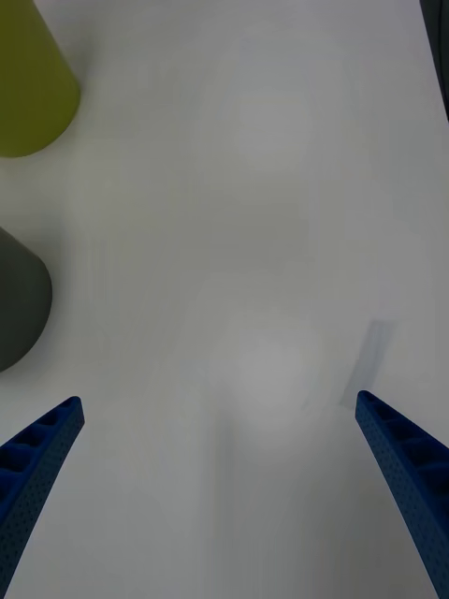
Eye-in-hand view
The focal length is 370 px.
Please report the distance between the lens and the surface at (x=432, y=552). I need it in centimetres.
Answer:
9.3 cm.
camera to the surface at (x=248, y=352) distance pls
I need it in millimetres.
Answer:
349 mm.
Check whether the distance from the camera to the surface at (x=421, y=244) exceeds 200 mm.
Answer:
Yes.
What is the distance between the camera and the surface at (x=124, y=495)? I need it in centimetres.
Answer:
32.9 cm.
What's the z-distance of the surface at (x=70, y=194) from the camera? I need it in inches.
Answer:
17.8 in.
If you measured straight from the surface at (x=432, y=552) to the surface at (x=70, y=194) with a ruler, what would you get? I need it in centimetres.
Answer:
47.6 cm.
